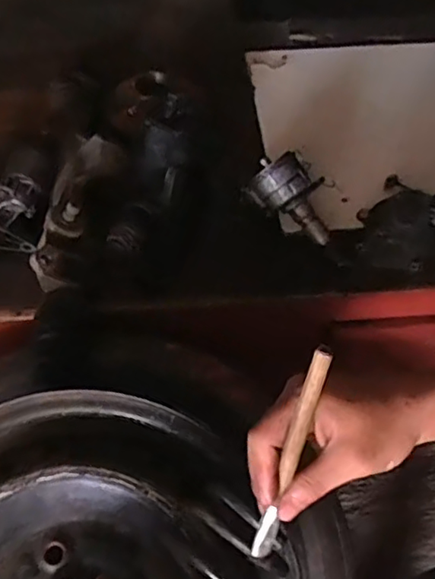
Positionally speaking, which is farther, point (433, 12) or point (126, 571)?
point (433, 12)

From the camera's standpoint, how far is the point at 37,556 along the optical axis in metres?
0.505

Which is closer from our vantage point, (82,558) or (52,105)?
(82,558)

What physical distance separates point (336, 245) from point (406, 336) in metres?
0.189

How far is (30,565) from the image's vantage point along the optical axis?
50.0 centimetres

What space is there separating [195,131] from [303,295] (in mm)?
270

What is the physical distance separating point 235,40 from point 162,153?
0.331m

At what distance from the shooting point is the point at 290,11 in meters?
1.104

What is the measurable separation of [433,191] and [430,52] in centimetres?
28.9

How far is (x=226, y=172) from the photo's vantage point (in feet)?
2.814

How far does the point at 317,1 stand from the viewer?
1094mm

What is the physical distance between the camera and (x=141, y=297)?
2.486 ft

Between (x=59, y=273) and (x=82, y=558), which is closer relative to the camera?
(x=82, y=558)

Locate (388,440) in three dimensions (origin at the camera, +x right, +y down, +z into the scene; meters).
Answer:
(0.105, 0.093, 0.367)

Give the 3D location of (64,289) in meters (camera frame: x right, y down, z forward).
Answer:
(-0.175, 0.000, 0.697)

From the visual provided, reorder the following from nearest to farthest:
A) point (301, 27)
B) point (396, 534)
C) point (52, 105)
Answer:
point (52, 105), point (301, 27), point (396, 534)

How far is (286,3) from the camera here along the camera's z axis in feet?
3.562

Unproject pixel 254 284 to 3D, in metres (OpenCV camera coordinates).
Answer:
(0.049, -0.006, 0.802)

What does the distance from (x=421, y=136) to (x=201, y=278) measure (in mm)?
437

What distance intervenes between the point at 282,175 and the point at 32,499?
0.477m

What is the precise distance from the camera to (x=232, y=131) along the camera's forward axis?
89.9cm

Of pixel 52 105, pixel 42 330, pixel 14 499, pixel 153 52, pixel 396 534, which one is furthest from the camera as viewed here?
pixel 396 534

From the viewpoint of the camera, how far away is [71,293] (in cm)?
69.8
